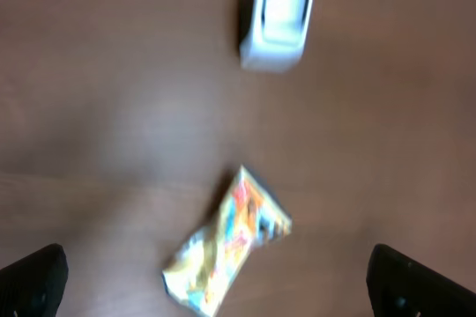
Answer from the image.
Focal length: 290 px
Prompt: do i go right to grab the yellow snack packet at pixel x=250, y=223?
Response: yes

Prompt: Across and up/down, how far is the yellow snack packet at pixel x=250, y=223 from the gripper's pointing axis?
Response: right 0.057m, down 0.202m

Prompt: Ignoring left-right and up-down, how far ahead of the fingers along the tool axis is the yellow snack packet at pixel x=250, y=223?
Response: 0.272m

